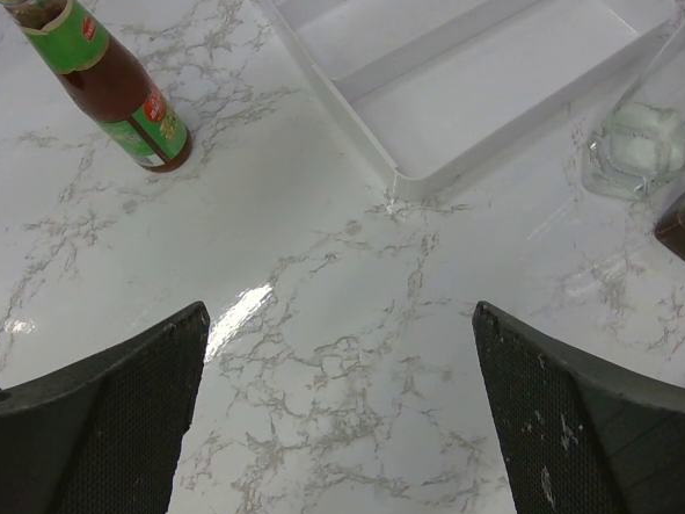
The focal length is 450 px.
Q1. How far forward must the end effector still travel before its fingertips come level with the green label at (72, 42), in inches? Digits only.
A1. 7.2

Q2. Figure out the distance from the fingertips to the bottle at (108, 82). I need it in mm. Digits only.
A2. 249

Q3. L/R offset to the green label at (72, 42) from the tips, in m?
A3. 0.157 left

